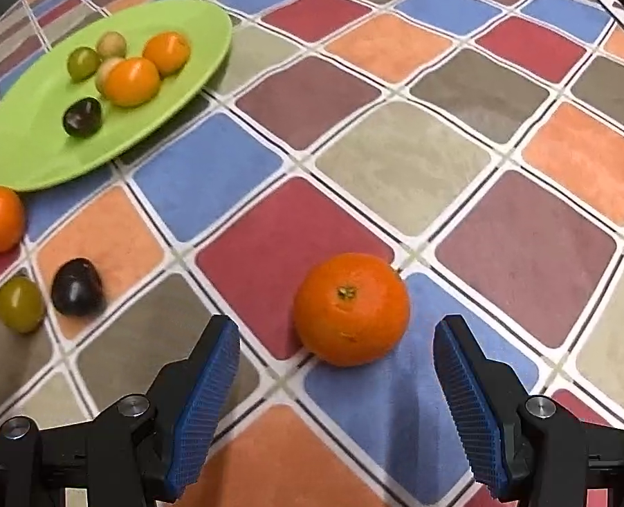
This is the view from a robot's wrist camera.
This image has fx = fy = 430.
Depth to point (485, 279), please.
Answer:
approximately 0.168 m
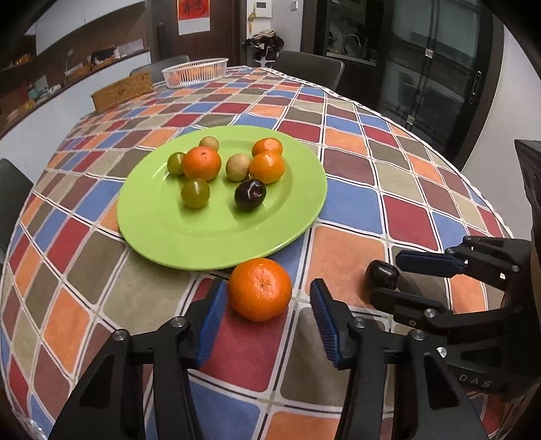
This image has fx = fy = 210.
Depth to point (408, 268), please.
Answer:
approximately 0.141 m
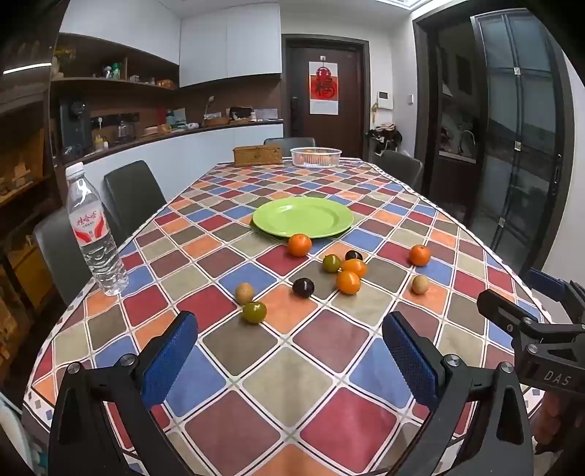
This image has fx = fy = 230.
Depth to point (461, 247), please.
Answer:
approximately 0.406 m
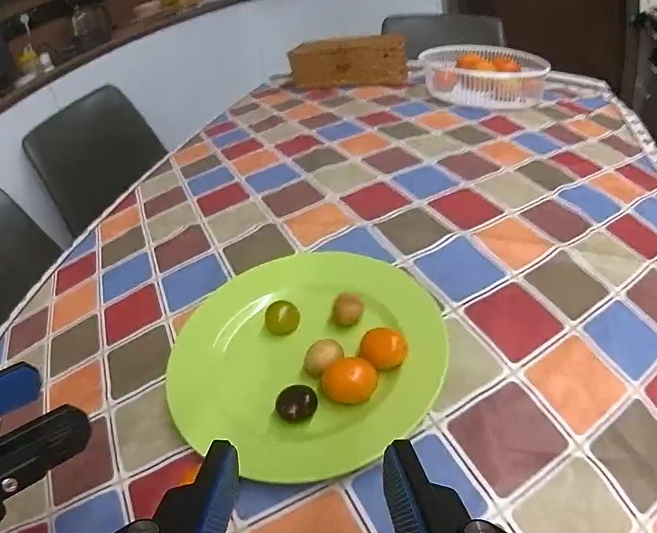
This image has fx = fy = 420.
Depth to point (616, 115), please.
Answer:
approximately 0.676 m
